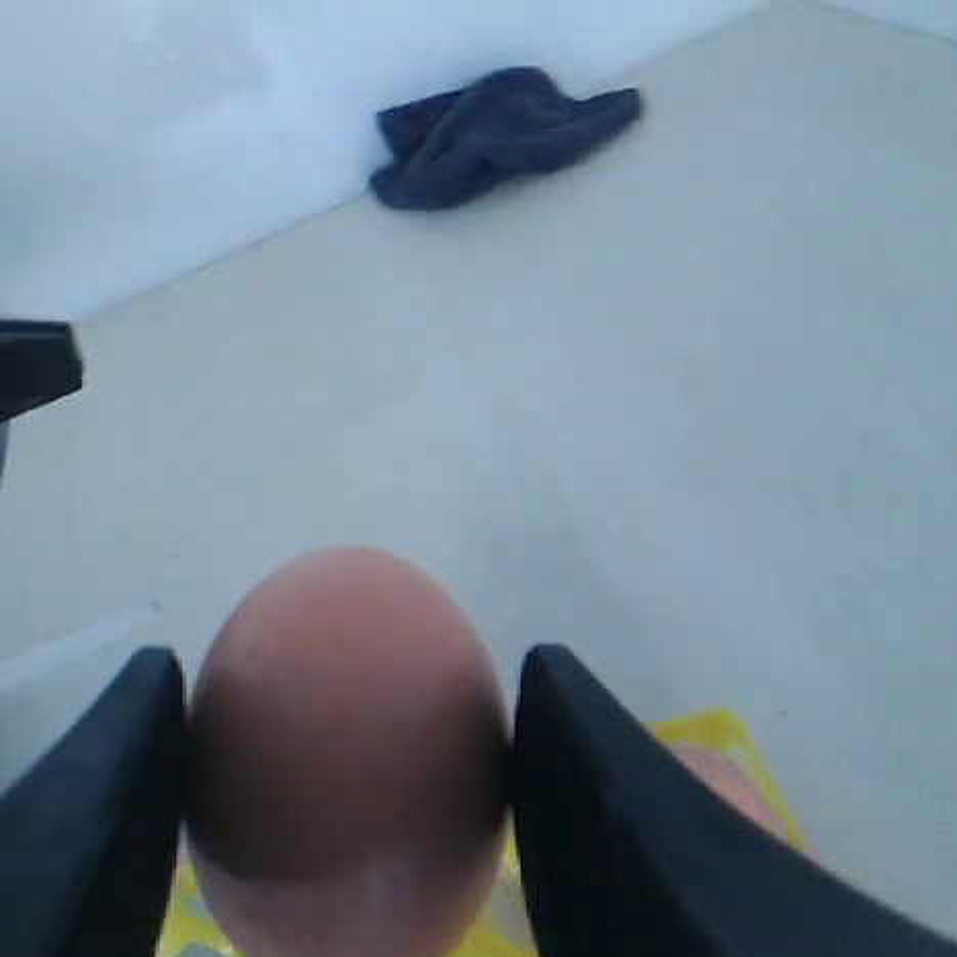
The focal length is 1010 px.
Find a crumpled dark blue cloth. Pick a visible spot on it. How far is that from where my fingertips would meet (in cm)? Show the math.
Where the fingertips would meet: at (353, 718), depth ≈ 12.0 cm
Crumpled dark blue cloth: at (505, 134), depth ≈ 73.6 cm
Forward = object depth − fingertip depth = 73.6 − 12.0 = 61.6 cm
Right of the fingertips ≈ 10.8 cm
Down from the fingertips ≈ -26.1 cm
Distance = √(forward² + right² + down²) = √(61.6² + 10.8² + (-26.1)²) = 67.8 cm
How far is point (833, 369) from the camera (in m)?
0.48
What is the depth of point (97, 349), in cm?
81.0
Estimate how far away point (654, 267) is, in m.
0.61
